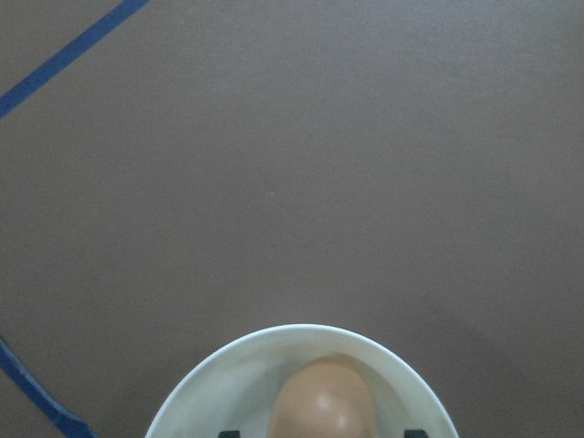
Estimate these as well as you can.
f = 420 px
**Say which is nearer to the lens: point (223, 328) or point (380, 111).**
Point (223, 328) is closer to the camera.

**Tell me the distance from the viewpoint to point (269, 303).**
It's about 210mm away.

**Where along the depth axis is point (503, 117), counting from the camera?**
248mm from the camera.

**So which is further, point (210, 307) or point (461, 140)?**
Point (461, 140) lies farther out.

**Measure point (223, 328) to point (269, 303), straight line.**
Roughly 25mm in a straight line.

**Measure the straight-line distance from point (247, 46) to point (503, 117).**
Close to 154mm.

**distance from point (461, 140) to point (380, 111)?**
Around 49mm.

**Is the camera more than 330mm away from point (247, 46)?**
Nope

